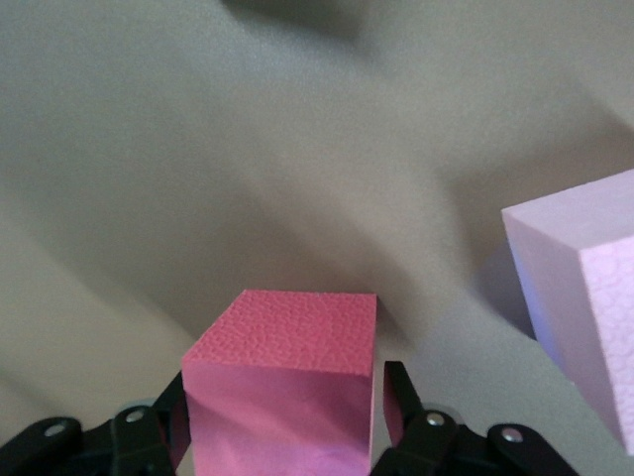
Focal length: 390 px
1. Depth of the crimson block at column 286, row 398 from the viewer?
roughly 11.6 cm
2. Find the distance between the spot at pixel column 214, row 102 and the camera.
roughly 15.8 cm
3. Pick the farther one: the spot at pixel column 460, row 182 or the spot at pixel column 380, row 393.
the spot at pixel column 380, row 393
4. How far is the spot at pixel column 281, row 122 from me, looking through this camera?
roughly 15.6 cm
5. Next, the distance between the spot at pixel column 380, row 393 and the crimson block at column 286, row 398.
roughly 7.7 cm
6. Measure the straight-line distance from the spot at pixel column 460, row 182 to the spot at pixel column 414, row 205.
roughly 1.9 cm
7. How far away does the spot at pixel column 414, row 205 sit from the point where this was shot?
roughly 15.5 cm
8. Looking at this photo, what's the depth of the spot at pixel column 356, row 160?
roughly 15.4 cm
